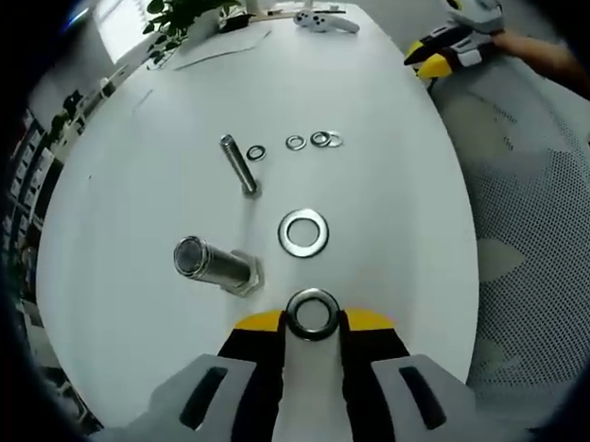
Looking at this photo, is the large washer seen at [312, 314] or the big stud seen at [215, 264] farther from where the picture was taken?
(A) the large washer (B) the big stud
A
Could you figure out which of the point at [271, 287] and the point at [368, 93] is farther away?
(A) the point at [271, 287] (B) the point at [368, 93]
B
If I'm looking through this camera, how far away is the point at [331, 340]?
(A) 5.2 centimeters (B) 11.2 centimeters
B
